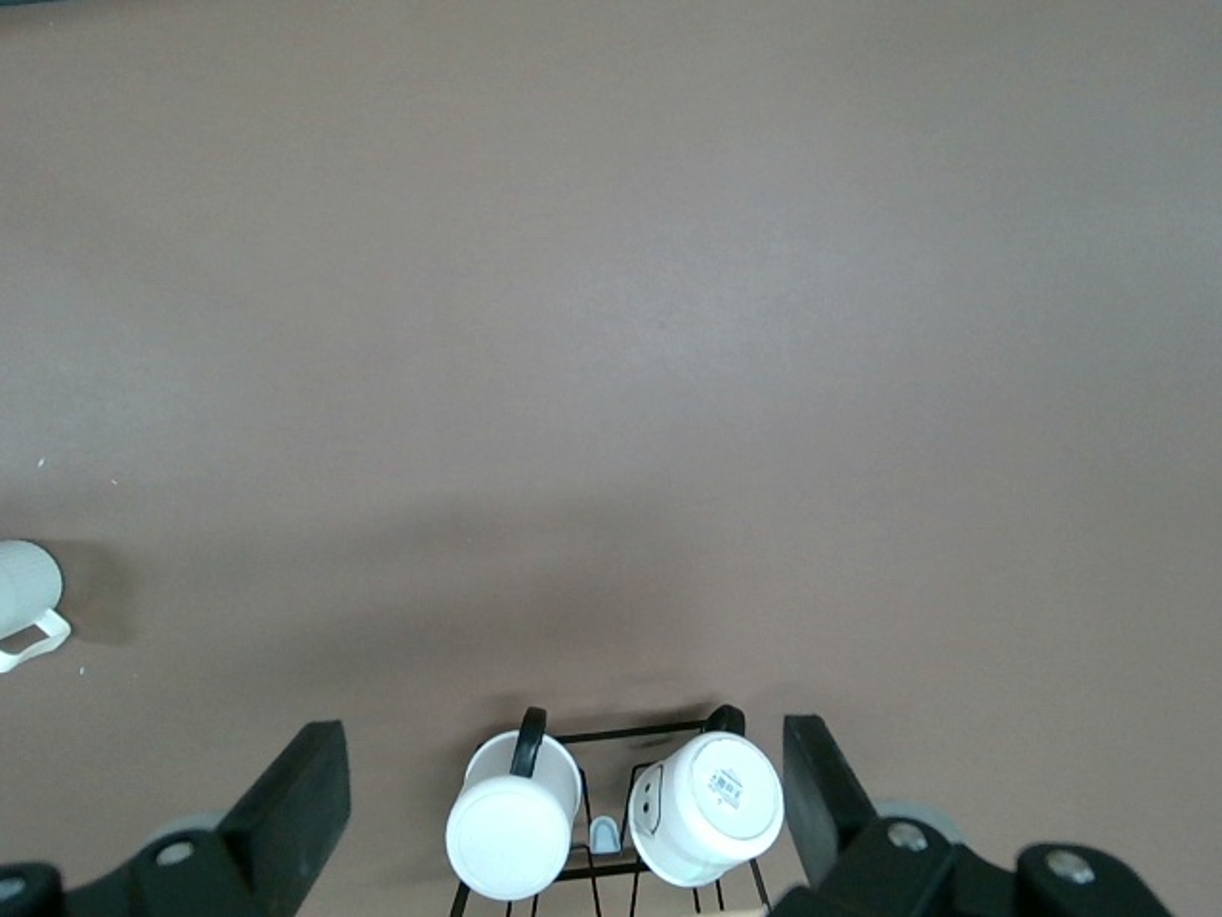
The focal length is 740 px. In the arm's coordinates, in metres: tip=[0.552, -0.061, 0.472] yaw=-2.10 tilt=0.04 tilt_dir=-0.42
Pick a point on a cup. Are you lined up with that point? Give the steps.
Cup: pixel (707, 807)
Going straight down, the gripper lands at: (601, 491)
Error right in the picture: about 0.072 m
Error up in the picture: about -0.205 m
Picture right, in the arm's axes = (cos(yaw), sin(yaw)) = (cos(-2.10), sin(-2.10)) = (-0.505, -0.863)
Picture up, in the arm's axes = (-sin(yaw), cos(yaw)) = (0.863, -0.505)
Move = error right * picture right + error up * picture up = 0.072 * (-0.505, -0.863) + (-0.205) * (0.863, -0.505) = (-0.213, 0.041) m
Target = tip + move = (0.552, -0.061) + (-0.213, 0.041) = (0.339, -0.020) m
Distance to move = sqrt((-0.213)^2 + 0.041^2) = 0.217 m
Lined up (within 0.02 m)? 0.217 >= 0.02, so no
